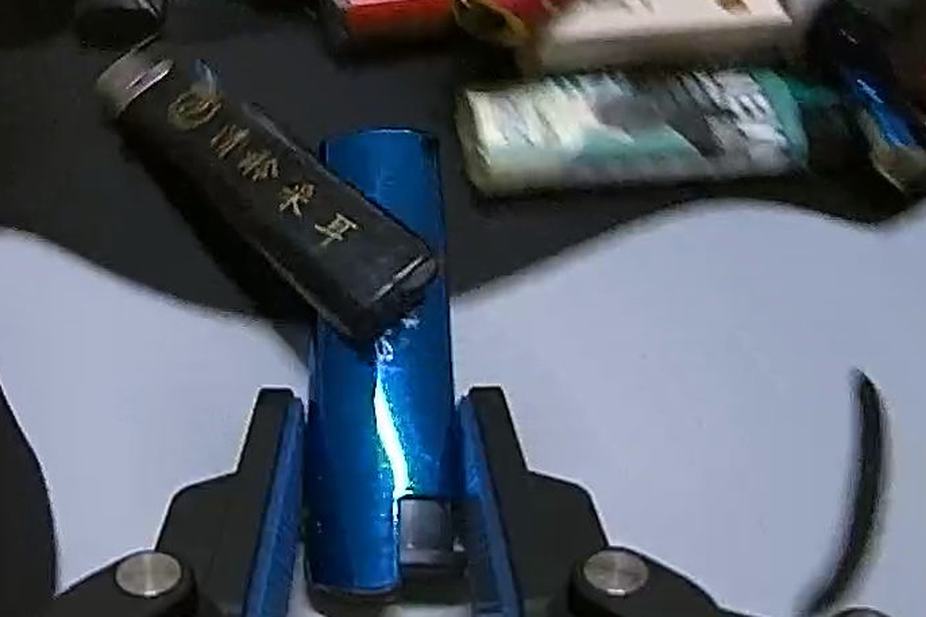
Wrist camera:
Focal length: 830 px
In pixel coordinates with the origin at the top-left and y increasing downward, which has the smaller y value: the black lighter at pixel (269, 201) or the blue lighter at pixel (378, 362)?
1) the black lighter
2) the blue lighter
1
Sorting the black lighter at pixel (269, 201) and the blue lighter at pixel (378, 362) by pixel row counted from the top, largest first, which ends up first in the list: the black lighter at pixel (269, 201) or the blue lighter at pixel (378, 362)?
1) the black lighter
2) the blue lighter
2
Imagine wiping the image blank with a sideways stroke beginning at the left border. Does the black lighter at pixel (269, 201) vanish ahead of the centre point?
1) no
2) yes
2
